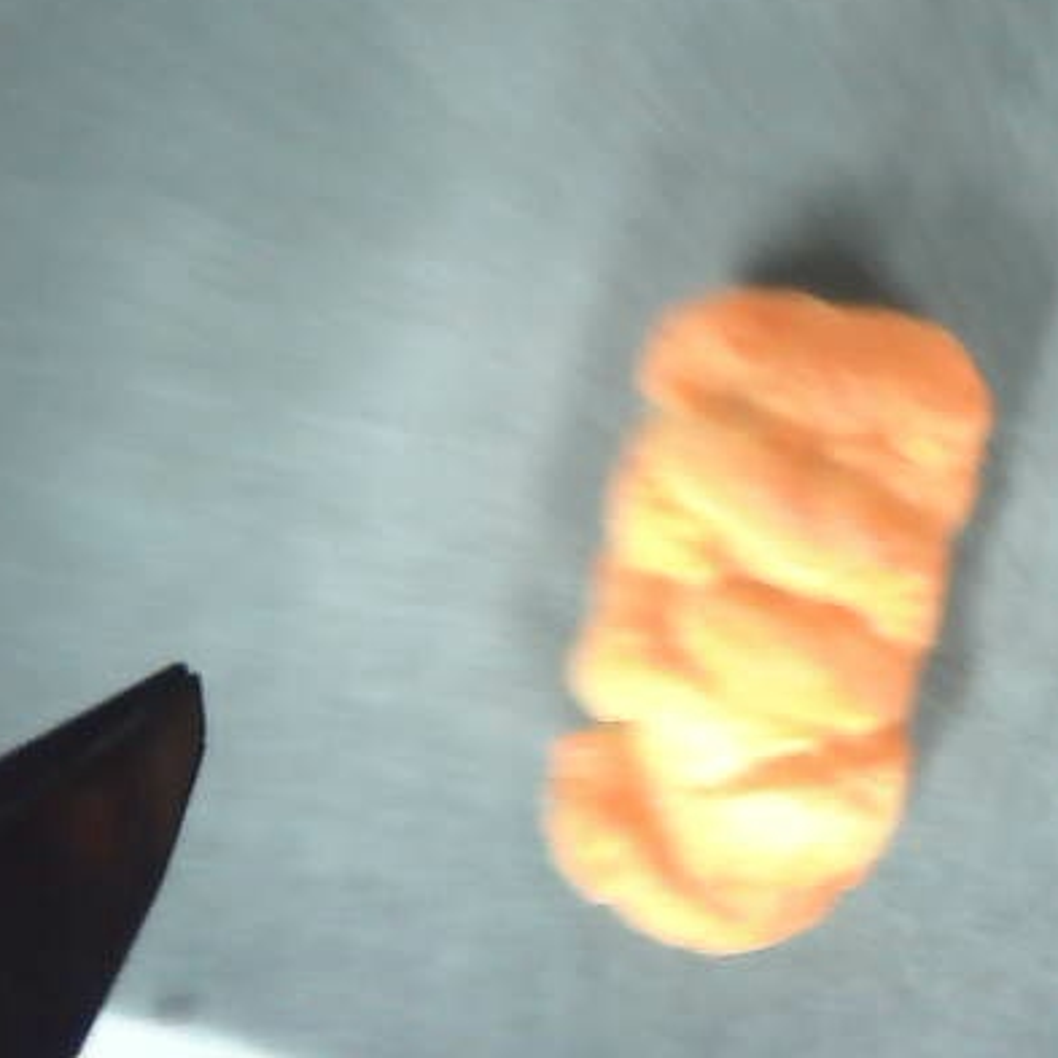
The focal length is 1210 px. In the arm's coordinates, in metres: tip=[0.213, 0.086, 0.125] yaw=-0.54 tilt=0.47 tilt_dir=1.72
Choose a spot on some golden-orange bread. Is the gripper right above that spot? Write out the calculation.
Golden-orange bread: pixel (790, 499)
Spot straight below the gripper: (778, 593)
Gap right in the picture: about 0.002 m
Gap up in the picture: about 0.015 m
Picture right, in the arm's axes = (cos(yaw), sin(yaw)) = (cos(-0.54), sin(-0.54)) = (0.858, -0.514)
Picture up, in the arm's axes = (-sin(yaw), cos(yaw)) = (0.514, 0.858)
Move = gap right * picture right + gap up * picture up = 0.002 * (0.858, -0.514) + 0.015 * (0.514, 0.858) = (0.009, 0.012) m
New position = tip + move = (0.213, 0.086) + (0.009, 0.012) = (0.222, 0.098) m
Distance to move = sqrt(0.009^2 + 0.012^2) = 0.015 m
Lined up (within 0.02 m)? 0.015 < 0.02, so yes
